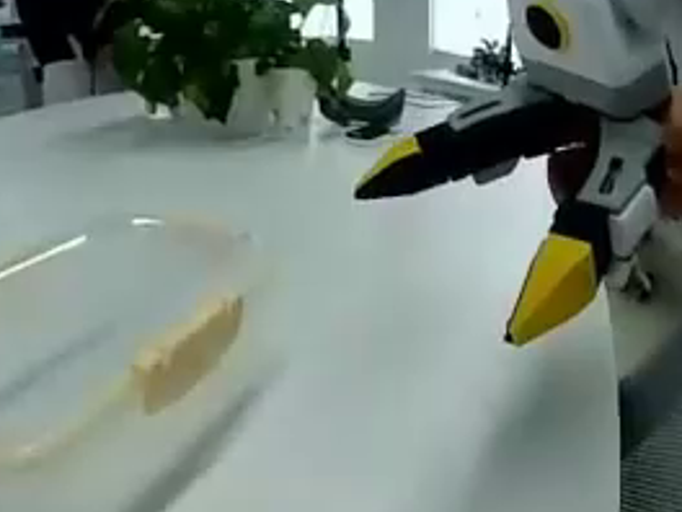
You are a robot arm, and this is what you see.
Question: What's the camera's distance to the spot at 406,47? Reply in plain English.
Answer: The scene depth at the spot at 406,47 is 5.09 m.

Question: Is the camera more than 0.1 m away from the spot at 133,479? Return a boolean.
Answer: True

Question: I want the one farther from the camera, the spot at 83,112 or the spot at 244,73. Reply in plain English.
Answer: Between the spot at 83,112 and the spot at 244,73, the one lying at greater depth is the spot at 83,112.

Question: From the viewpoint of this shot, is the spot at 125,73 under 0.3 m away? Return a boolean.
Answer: False

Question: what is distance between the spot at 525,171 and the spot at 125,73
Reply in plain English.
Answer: The vector from the spot at 525,171 to the spot at 125,73 has a length of 0.64 m.

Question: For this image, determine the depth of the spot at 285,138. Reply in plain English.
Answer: From where the picture was taken, the spot at 285,138 is about 0.85 m away.

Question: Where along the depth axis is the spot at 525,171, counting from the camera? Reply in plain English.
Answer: Looking through the camera, the spot at 525,171 is about 0.89 m away.

